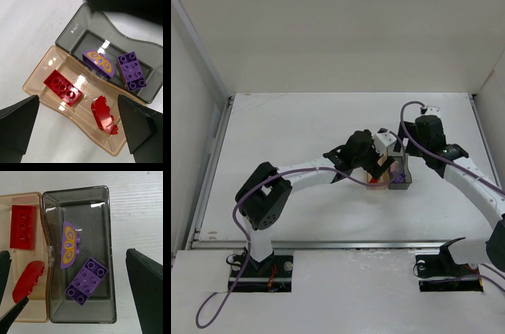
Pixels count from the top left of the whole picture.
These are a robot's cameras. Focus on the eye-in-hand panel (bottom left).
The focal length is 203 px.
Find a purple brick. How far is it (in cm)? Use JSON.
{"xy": [86, 285], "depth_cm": 27.6}
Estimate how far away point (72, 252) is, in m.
0.268
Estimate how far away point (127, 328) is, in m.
0.290
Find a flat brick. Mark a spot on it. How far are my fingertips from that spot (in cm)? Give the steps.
Where the fingertips would meet: pixel (67, 254), depth ≈ 14.9 cm
Flat brick: pixel (23, 227), depth ≈ 29.4 cm
Ahead = object depth - fingertip depth = 29.4 - 14.9 = 14.5 cm
Right of the fingertips ≈ -6.9 cm
Down from the fingertips ≈ -2.0 cm
Straight-line distance = sqrt(ahead^2 + right^2 + down^2) = sqrt(14.5^2 + (-6.9)^2 + (-2.0)^2) = 16.2 cm
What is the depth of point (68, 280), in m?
0.301
